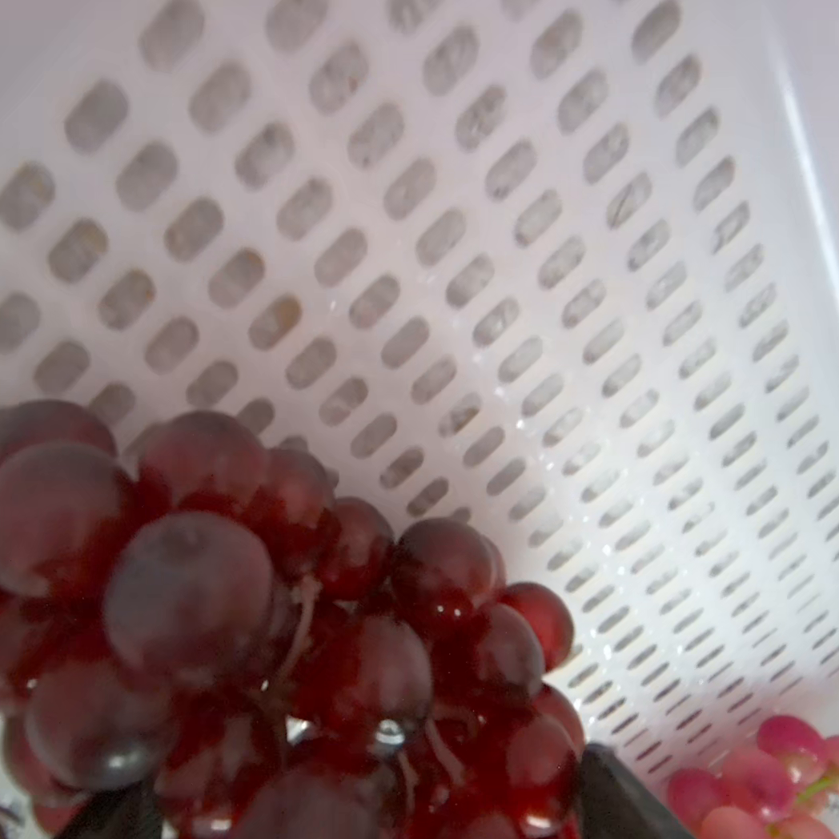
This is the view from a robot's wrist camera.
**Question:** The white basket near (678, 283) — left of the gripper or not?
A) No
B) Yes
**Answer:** A

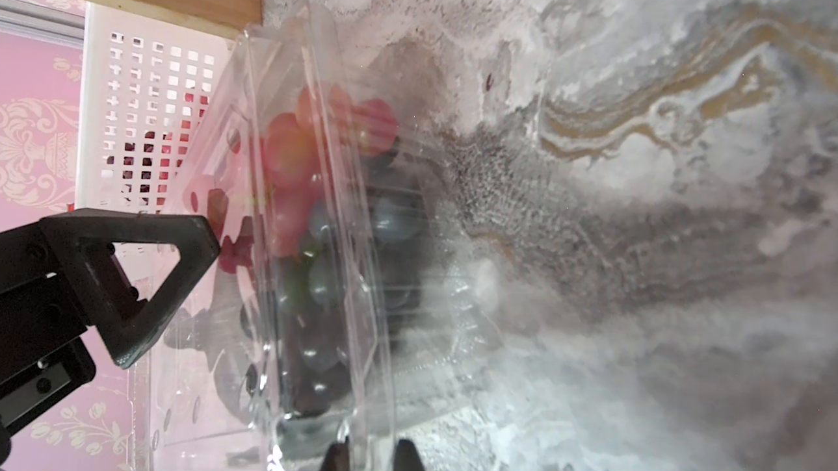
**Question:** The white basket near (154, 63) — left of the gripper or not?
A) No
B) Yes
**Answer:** B

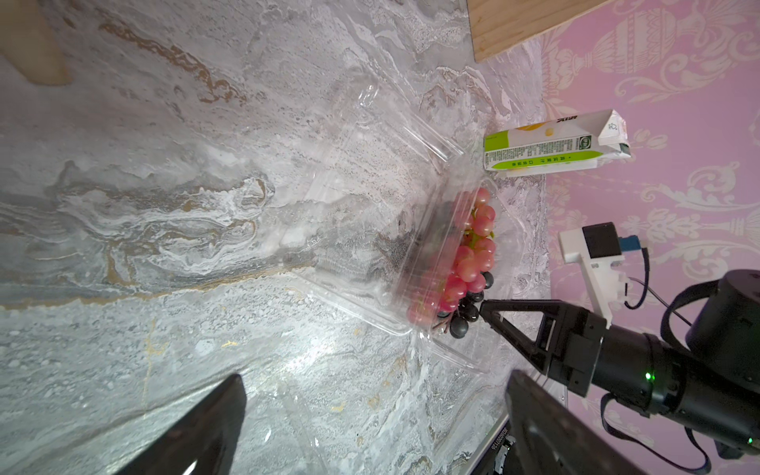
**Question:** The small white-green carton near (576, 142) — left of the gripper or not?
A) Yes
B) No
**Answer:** B

